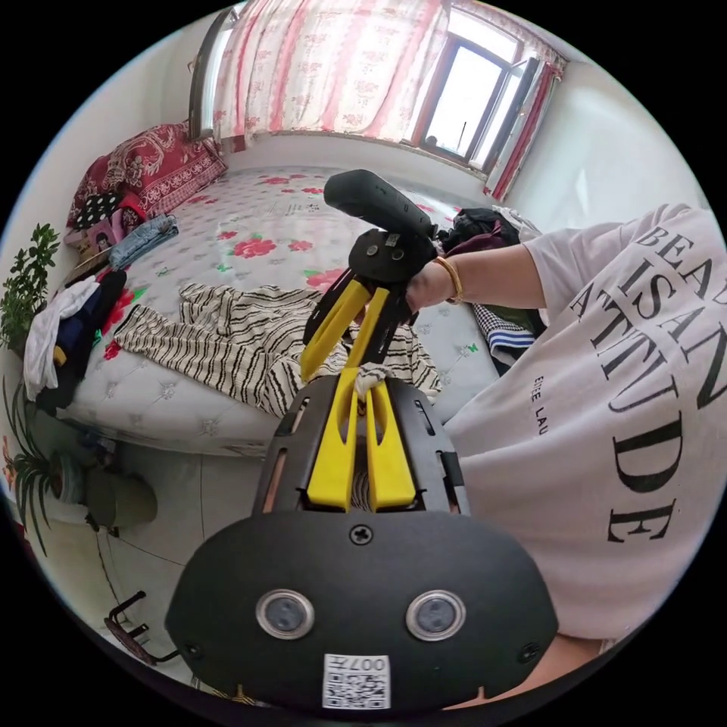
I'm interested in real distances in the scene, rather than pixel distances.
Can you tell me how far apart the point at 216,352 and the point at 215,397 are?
0.089 metres

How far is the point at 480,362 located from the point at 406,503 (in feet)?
1.705

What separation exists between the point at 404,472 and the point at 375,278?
0.148 meters

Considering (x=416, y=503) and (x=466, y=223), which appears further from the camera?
(x=466, y=223)

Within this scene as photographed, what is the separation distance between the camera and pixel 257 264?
0.526 m

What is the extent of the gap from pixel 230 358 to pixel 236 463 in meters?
0.834

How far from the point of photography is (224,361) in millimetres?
346

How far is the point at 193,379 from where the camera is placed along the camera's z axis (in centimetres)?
32.2

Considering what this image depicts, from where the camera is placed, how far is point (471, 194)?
60.10 inches

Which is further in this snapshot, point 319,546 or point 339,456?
point 339,456

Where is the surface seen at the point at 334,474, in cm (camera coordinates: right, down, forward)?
(-1.1, 3.6, 6.7)

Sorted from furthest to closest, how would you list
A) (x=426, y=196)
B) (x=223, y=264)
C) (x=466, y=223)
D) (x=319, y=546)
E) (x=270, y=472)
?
(x=426, y=196), (x=466, y=223), (x=223, y=264), (x=270, y=472), (x=319, y=546)

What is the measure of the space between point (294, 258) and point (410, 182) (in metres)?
1.724

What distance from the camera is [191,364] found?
1.093 ft

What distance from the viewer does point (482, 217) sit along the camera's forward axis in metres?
0.606

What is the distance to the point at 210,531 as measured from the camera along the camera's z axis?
0.677 metres

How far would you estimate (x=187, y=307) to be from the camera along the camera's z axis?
14.97 inches

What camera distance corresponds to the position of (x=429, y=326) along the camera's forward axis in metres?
0.517

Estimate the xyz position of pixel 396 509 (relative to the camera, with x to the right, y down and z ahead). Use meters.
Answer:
(0.010, 0.046, 0.060)

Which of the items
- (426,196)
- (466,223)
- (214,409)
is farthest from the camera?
(426,196)

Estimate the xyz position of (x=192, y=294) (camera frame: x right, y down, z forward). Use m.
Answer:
(-0.435, -0.184, 0.411)

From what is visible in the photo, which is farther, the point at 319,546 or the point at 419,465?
the point at 419,465

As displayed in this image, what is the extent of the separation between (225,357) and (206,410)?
103 mm
